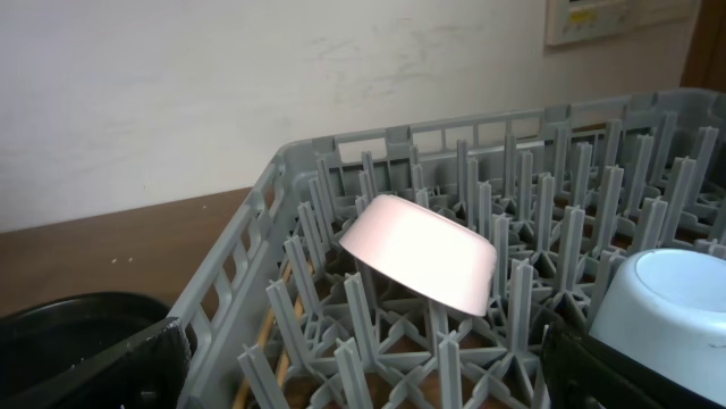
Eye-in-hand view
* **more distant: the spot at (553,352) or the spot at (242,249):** The spot at (242,249)
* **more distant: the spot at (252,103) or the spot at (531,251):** The spot at (252,103)
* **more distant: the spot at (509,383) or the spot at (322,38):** The spot at (322,38)
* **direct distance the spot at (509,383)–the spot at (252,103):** 50.8 cm
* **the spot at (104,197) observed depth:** 63.1 cm
